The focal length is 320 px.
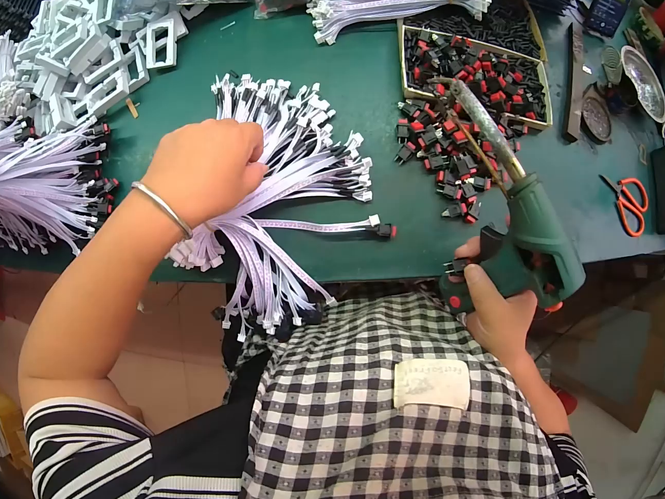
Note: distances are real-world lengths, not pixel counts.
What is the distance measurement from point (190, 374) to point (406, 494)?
4.031ft

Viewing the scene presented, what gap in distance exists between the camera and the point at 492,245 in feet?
0.76

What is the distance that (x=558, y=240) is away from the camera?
6.80 inches

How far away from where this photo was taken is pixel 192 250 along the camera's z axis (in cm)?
27.7

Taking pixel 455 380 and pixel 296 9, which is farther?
pixel 296 9

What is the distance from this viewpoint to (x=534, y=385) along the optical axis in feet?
0.83

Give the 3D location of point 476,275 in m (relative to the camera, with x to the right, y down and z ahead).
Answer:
(0.117, 0.022, 0.236)

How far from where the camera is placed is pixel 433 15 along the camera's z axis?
29.2cm

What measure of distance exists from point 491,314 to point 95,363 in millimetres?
313

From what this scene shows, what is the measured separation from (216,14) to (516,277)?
17.97 inches

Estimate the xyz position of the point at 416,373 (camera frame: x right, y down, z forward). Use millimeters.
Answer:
(62, 88, 208)

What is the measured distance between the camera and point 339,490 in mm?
140

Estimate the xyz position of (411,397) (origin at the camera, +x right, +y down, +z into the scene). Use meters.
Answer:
(0.055, 0.098, 0.190)

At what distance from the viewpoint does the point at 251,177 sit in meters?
0.25

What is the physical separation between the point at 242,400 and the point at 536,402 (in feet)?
0.96

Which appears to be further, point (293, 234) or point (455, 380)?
point (293, 234)

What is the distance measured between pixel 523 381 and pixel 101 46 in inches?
24.64

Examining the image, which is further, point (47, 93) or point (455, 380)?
point (47, 93)

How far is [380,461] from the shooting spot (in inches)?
6.14

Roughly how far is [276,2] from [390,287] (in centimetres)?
37.9

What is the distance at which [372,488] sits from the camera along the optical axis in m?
0.14
